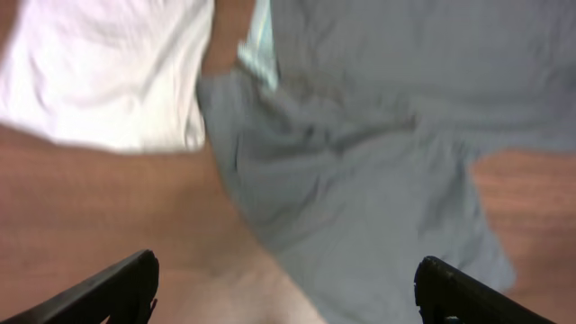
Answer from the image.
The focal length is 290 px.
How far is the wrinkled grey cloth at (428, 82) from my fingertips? 448 millimetres.
